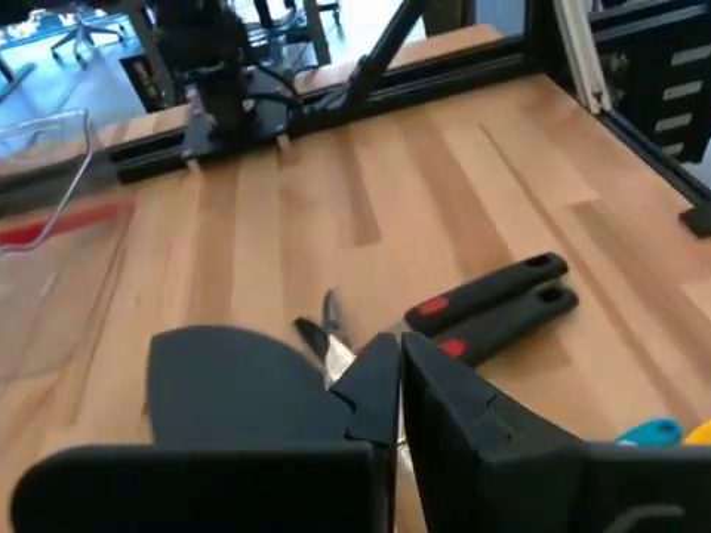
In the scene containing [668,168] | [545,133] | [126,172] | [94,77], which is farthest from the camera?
[94,77]

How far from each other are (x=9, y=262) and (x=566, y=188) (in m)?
0.512

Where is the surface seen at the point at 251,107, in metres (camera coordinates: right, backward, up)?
(-0.119, -0.549, 0.182)

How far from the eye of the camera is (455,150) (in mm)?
474

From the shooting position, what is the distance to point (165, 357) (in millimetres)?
285

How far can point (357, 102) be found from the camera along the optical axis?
55.1 cm

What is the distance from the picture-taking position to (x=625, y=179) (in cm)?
39.2

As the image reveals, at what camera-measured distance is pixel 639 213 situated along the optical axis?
0.362 metres

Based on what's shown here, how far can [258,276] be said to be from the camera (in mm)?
404

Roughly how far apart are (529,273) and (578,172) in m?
0.147

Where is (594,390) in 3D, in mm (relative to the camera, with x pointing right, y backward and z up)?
(137, -272, -71)

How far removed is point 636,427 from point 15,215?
651mm

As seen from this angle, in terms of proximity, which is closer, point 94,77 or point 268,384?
point 268,384

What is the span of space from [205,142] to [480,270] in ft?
1.174

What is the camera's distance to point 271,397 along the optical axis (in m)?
0.273

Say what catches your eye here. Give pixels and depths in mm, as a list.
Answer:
- dark spatula (228, 381): 277 mm
- black-handled tools (495, 302): 311 mm

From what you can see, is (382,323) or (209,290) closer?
(382,323)

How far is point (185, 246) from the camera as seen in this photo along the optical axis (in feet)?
1.494
